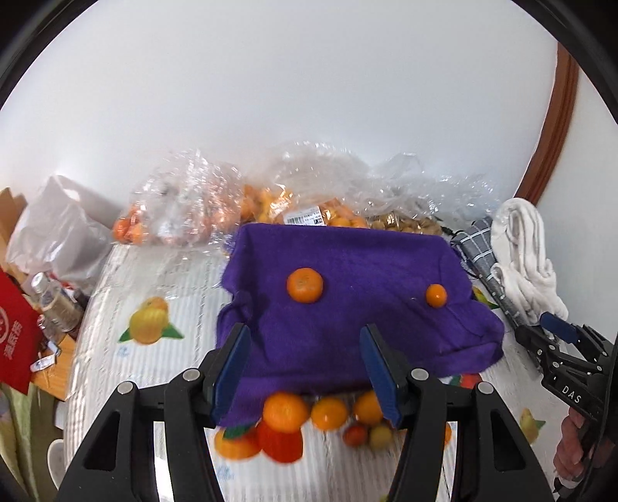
[INFO] farther from viewpoint the spot at (450, 145) vs the purple towel seen at (347, 309): spot at (450, 145)
[INFO] farther from viewpoint the mandarin seen at (305, 285) vs the spot at (371, 246): spot at (371, 246)
[INFO] farther from viewpoint the spot at (305, 263) vs the fruit-print tablecloth seen at (154, 309): spot at (305, 263)
[INFO] point-to-point distance the purple towel seen at (347, 309)–the spot at (432, 305) (meters): 0.123
[INFO] estimated depth of the spot at (432, 305) (meters): 0.290
[INFO] camera range to the spot at (212, 97) (meters): 0.282
[INFO] sensor-to-spot at (383, 294) distance (meters): 0.301
